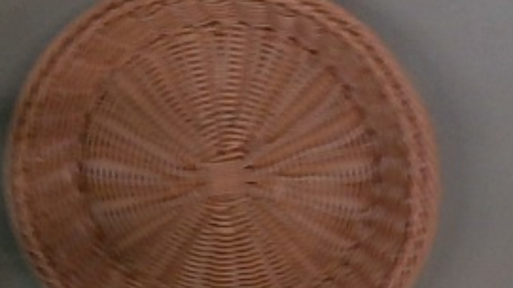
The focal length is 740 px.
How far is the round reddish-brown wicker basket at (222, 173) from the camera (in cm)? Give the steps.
True size ≈ 29.2 cm
Opposite edges: (8, 153), (437, 201)
Size in the image = √((437 − 8)² + (201 − 153)²) = 432 px
Depth = focal length × true size ÷ size in the image = 740 × 29.2 ÷ 432 = 50.0 cm
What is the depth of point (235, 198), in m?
0.540
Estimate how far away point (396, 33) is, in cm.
51.8
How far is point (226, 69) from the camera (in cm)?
51.5
